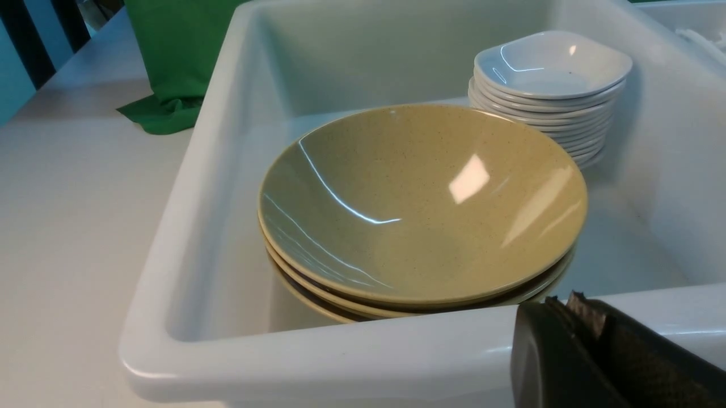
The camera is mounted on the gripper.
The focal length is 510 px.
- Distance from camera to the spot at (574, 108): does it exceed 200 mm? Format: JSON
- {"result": true}
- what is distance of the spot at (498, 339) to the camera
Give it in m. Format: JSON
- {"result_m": 0.213}
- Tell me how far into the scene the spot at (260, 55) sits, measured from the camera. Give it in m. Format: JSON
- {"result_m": 0.578}
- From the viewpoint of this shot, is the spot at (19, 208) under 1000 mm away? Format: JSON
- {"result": true}
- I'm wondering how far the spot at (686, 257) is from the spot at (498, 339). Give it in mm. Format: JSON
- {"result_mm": 289}
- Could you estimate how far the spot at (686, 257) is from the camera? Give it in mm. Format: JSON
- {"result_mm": 416}
